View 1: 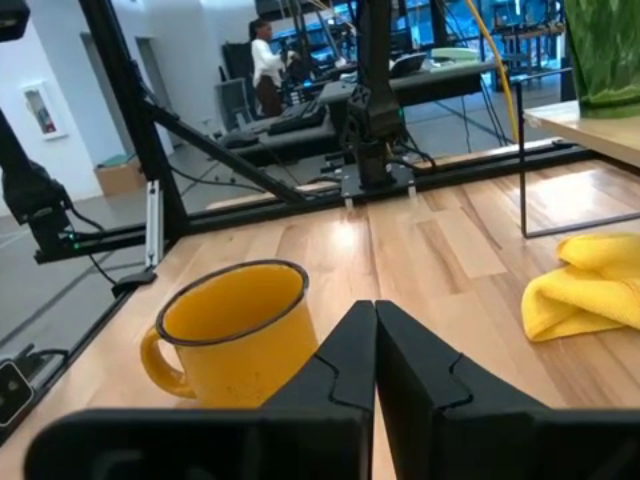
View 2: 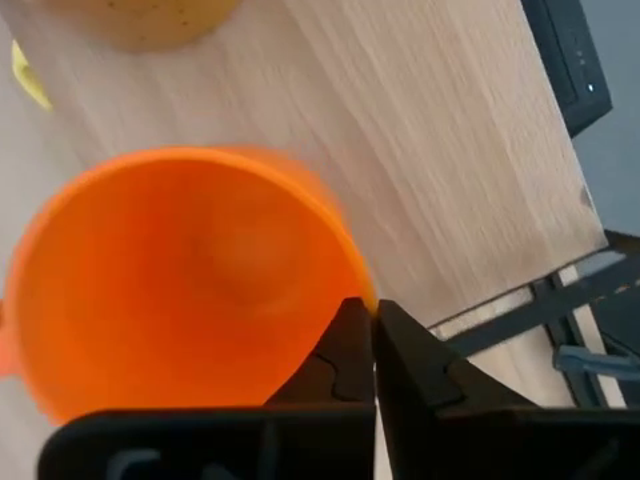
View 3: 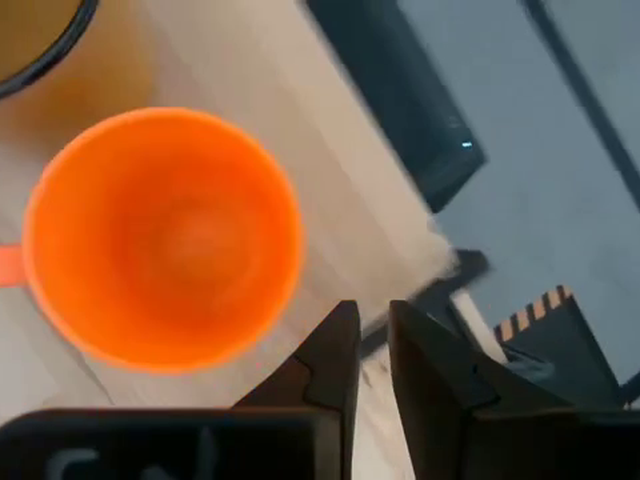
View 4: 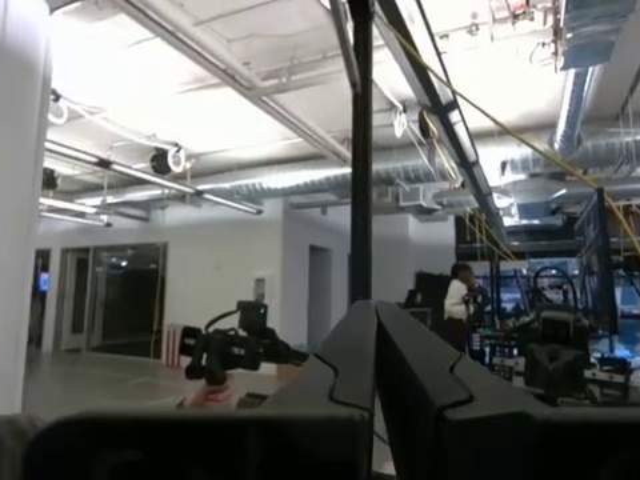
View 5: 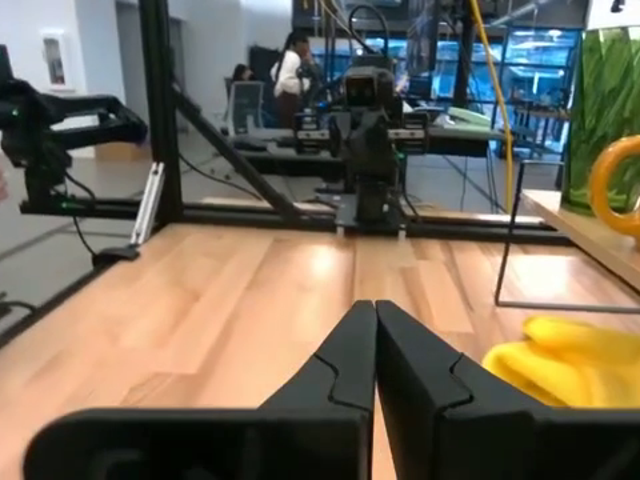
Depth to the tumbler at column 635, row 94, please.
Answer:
roughly 339 mm
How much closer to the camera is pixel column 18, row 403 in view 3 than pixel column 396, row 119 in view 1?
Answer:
331 mm
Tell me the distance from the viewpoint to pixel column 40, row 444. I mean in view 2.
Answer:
roughly 371 mm
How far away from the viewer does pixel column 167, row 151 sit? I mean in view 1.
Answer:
roughly 782 mm
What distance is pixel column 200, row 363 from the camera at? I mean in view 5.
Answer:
roughly 408 mm
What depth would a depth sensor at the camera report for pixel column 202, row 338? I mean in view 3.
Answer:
roughly 152 mm
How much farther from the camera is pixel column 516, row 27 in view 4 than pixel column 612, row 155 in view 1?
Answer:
2440 mm
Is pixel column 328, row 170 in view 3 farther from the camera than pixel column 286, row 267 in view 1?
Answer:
no
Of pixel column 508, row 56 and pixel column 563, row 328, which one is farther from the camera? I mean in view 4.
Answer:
pixel column 508, row 56
